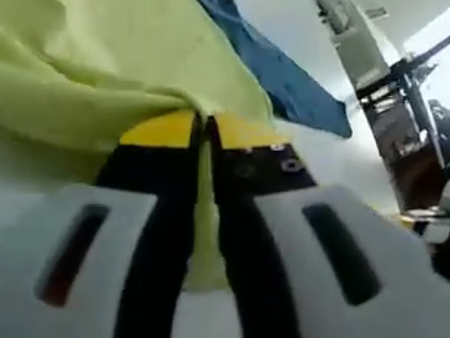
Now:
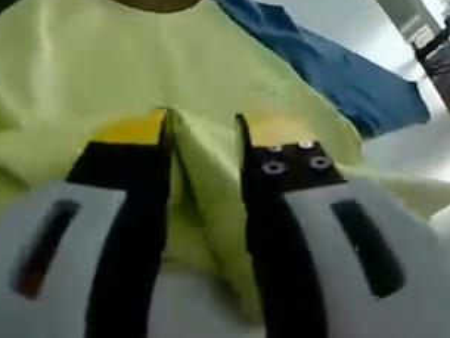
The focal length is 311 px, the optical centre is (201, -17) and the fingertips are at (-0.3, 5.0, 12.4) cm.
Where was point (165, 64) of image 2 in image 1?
[141, 5]
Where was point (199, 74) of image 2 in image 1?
[161, 16]
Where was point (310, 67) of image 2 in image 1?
[243, 46]
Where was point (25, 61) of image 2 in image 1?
out of view
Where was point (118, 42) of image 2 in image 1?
out of view
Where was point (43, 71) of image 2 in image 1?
out of view
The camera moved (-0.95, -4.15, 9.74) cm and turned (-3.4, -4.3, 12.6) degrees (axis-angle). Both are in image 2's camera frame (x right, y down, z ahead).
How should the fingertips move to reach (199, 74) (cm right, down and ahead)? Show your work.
Match in image 1: (161, 16)
Lens distortion: small
Without the rotation = (161, 16) rotated by (3.4, 4.3, -12.6) degrees = (191, 3)
Shift in y = 3 - 74 = -71 px
Pixels from centre = 3 - (-17) = 20 px
Depth = (focal length · move down - pixels from centre · move ahead) / shift = (311 · (-4.15) - 20 · 9.74) / (-71) = (-1290.65 - 194.8) / (-71) = -1485.45 / (-71) = 20.9 cm
Right of the camera ≈ -0.1 cm
Down from the camera ≈ 6.3 cm
From the fingertips = (right, down, depth) - fingertips = (-0.1, 6.3, 20.9) - (-0.3, 5.0, 12.4) = (0.2, 1.3, 8.5) cm
Would closing now pinch that exact spot? no
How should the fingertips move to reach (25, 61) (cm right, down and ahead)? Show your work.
Match in image 1: out of view, so can't triangulate
Depth by eye ≈ 13.1 cm
Right of the camera ≈ -8.6 cm
Down from the camera ≈ 3.8 cm
From the fingertips = (right, down, depth) - fingertips = (-8.6, 3.8, 13.1) - (-0.3, 5.0, 12.4) = (-8.3, -1.2, 0.7) cm
Would closing now pinch that exact spot? no
